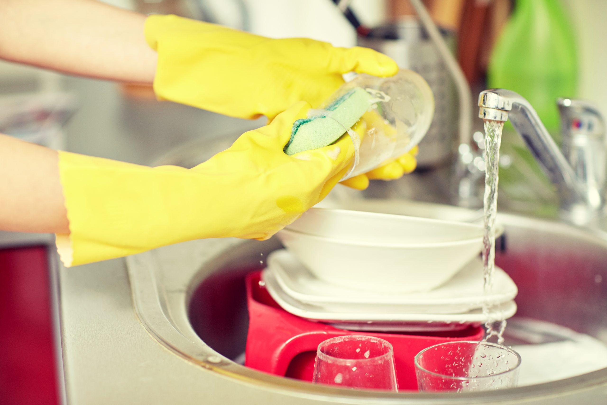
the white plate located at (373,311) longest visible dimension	196 millimetres
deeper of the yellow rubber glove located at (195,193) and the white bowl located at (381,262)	The white bowl
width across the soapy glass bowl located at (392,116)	82 millimetres
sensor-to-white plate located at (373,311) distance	750 millimetres
